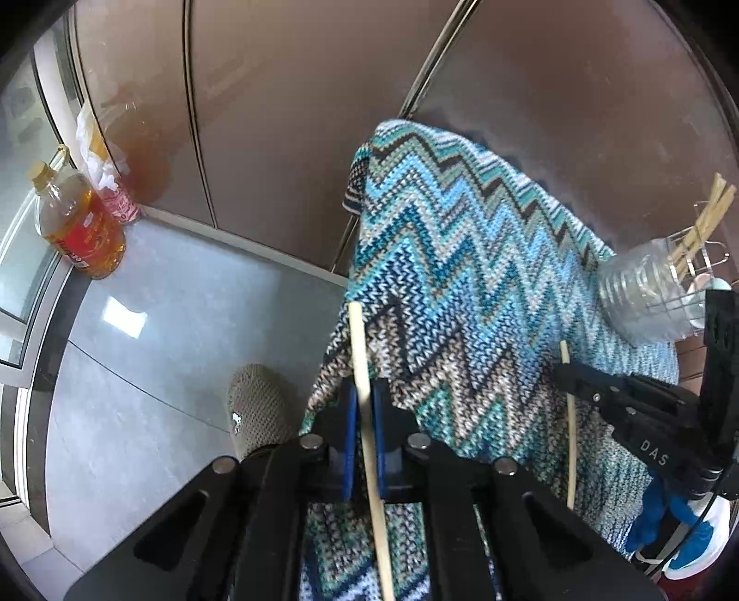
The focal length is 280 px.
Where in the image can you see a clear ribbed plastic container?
[647, 295]

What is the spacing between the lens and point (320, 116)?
0.24 meters

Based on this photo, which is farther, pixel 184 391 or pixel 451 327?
pixel 184 391

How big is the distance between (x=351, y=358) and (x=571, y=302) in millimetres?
195

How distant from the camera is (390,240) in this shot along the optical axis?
0.14m

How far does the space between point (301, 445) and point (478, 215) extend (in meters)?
0.18

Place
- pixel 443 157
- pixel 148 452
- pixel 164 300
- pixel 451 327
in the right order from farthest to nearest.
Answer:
1. pixel 164 300
2. pixel 148 452
3. pixel 443 157
4. pixel 451 327

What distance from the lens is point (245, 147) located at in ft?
0.99

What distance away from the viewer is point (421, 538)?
111mm

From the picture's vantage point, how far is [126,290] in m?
0.49

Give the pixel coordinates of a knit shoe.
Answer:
(259,407)

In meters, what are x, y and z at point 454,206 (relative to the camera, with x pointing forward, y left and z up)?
(0.170, -0.058, 0.068)

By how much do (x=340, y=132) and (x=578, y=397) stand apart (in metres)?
0.32

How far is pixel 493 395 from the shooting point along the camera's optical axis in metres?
0.14

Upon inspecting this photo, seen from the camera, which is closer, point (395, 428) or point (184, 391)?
point (395, 428)

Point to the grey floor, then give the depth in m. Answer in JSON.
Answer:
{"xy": [184, 300], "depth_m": 0.539}

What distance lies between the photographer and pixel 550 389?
0.16m

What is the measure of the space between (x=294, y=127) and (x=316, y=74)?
78 mm

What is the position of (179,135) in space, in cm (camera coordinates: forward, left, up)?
(28.5, 27.0, 25.4)

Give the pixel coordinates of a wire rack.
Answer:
(697,268)

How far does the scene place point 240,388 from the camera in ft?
1.64

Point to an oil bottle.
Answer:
(78,226)

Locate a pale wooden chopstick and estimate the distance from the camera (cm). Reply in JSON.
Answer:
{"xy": [360, 352], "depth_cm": 11.8}
